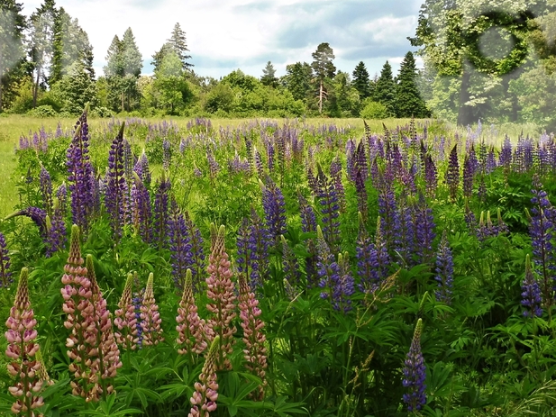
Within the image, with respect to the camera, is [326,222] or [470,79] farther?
[470,79]

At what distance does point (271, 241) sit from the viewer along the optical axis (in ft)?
12.4

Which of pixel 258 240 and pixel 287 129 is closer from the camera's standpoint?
pixel 258 240

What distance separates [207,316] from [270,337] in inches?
13.6

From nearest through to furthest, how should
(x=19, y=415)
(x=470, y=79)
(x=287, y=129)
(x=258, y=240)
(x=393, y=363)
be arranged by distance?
(x=19, y=415) < (x=393, y=363) < (x=258, y=240) < (x=287, y=129) < (x=470, y=79)

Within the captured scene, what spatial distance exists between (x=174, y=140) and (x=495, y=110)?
67.2 feet

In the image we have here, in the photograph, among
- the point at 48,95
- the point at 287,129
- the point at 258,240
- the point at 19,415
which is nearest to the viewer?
the point at 19,415

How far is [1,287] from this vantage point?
11.5 feet

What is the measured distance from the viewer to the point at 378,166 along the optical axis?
6.58 metres

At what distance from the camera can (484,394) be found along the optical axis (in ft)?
11.5

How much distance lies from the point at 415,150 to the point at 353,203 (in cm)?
323

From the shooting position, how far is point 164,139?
545 inches

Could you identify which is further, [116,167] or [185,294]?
[116,167]

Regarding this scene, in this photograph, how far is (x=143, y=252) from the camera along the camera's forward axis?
148 inches

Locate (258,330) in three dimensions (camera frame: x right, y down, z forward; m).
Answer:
(-0.09, 0.55, 2.36)

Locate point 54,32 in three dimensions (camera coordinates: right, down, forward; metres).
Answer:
(-26.80, -21.14, 58.81)

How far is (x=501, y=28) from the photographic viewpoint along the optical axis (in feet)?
88.4

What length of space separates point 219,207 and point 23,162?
17.9ft

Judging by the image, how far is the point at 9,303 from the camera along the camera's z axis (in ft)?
9.82

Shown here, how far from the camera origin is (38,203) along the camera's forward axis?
610 cm

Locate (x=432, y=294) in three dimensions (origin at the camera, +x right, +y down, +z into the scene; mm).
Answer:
(1010, 570, 3592)

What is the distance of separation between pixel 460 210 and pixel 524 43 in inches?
933

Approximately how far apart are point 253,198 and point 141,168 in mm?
2040
